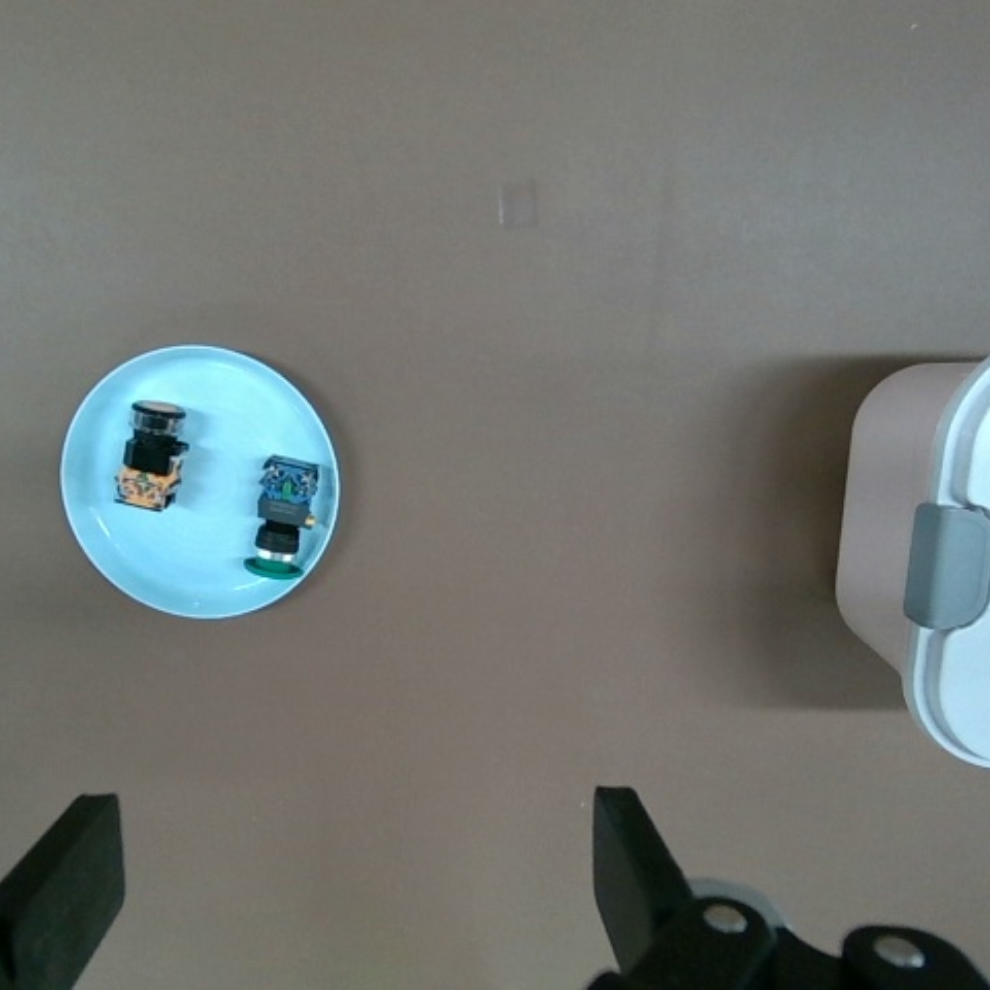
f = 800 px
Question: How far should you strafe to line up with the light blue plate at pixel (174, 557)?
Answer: 0.156 m left

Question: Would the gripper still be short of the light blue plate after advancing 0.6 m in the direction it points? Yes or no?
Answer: No

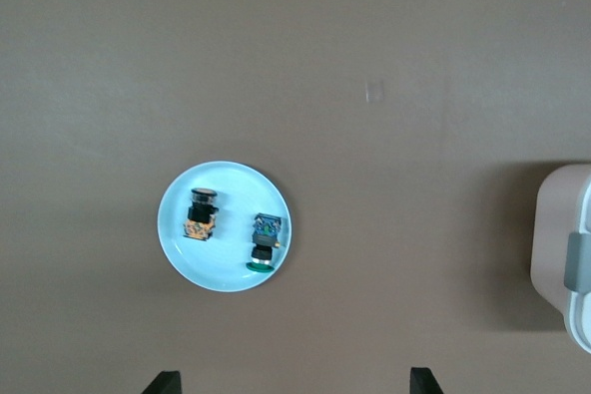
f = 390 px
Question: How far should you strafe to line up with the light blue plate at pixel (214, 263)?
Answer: 0.147 m left

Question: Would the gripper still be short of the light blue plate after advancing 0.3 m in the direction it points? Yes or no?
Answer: Yes

